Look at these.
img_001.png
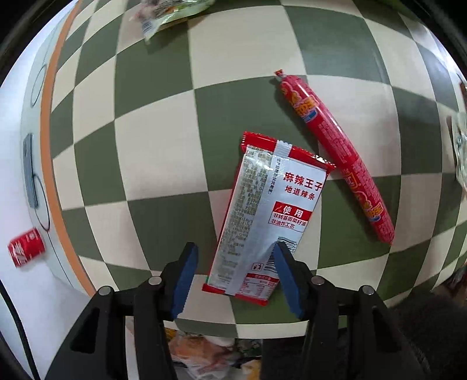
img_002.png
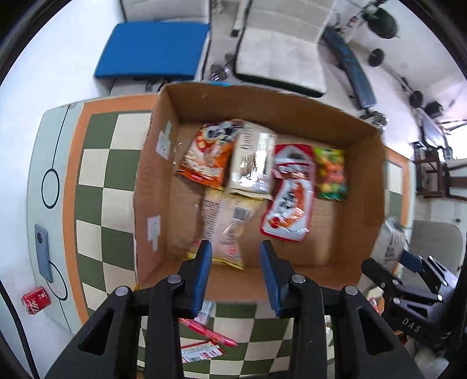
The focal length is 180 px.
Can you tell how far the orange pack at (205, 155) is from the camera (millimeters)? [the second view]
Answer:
239
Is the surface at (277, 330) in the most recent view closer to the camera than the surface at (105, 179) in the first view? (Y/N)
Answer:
N
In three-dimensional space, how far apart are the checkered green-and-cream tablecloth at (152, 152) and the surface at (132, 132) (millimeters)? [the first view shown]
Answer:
29
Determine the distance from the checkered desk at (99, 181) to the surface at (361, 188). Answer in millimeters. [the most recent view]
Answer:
468
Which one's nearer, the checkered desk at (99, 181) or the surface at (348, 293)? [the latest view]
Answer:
surface at (348, 293)
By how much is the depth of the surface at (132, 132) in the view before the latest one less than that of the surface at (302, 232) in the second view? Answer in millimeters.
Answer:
154
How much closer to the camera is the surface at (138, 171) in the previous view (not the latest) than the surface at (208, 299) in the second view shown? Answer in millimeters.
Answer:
35
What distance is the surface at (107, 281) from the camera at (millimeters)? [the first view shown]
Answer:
186
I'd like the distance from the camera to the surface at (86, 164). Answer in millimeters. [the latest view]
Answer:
261
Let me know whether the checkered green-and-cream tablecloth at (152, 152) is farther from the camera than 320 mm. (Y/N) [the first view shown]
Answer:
N
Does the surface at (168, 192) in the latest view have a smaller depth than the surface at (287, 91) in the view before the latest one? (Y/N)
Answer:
N
